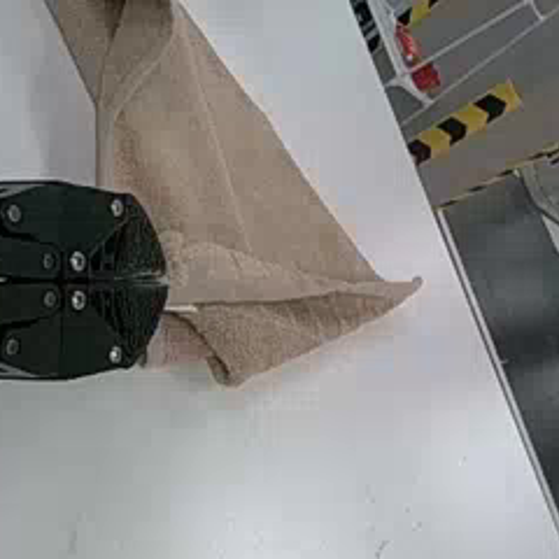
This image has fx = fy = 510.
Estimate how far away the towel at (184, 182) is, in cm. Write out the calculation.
Physical span ≈ 25.9 cm
Edges: (67, 47), (323, 343)
Apparent span = √((323 - 67)² + (343 - 47)²) = 391 px
Distance from the camera = focal length · physical span / apparent span = 510 · 25.9 / 391 = 33.8 cm
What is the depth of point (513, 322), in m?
3.684
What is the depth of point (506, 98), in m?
2.156
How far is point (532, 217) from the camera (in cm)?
597.6
